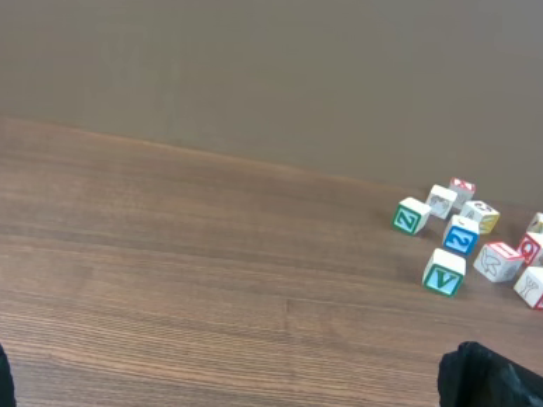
The width across the baseball block at (446, 267) works out to 0.033 meters.
The baseball block at (446, 267) appears at a camera distance of 0.427 meters.
